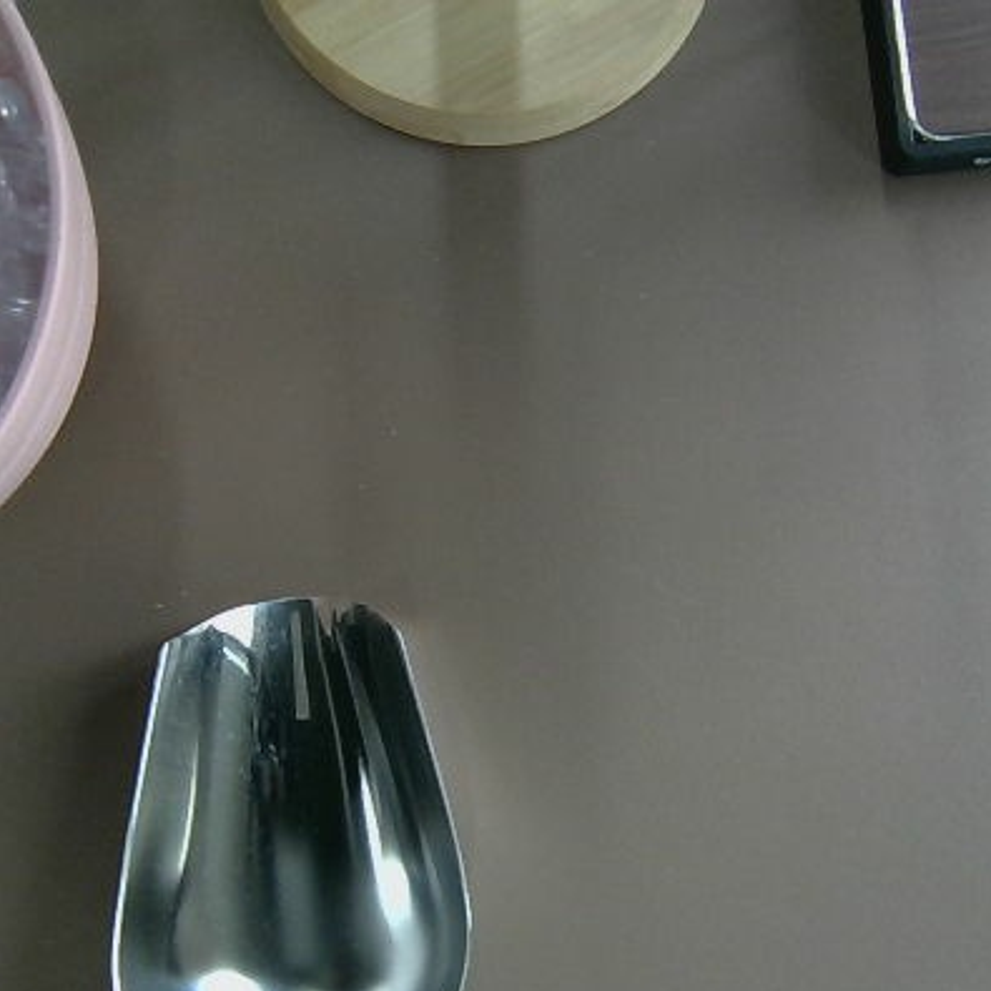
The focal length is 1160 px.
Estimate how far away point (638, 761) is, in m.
0.359
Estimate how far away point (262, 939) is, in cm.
32.7
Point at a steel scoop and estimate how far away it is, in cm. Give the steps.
Position in the image: (294, 914)
Endpoints: (124, 875), (467, 924)
Apparent size = √((467 - 124)² + (924 - 875)²) = 346 px
Physical size ≈ 9.6 cm
Depth = focal length × physical size / apparent size = 1160 × 9.6 / 346 = 32.2 cm
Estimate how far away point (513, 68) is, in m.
0.353
